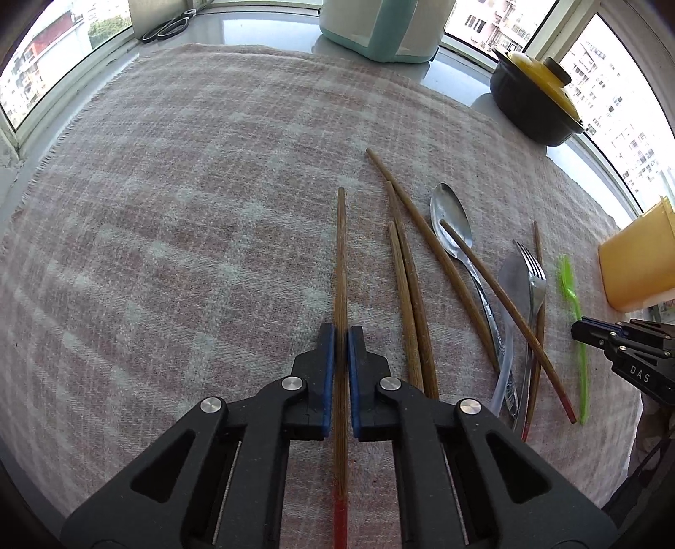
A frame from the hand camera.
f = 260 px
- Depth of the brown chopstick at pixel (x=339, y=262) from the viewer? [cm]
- About 14.0 cm
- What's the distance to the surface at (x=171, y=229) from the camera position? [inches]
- About 5.1 in
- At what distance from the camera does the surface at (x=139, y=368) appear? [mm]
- About 101 mm
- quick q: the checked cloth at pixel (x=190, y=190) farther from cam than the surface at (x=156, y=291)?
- Yes
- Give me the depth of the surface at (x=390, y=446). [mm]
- About 113 mm
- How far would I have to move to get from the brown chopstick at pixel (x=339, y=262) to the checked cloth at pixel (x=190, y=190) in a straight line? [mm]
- About 105 mm
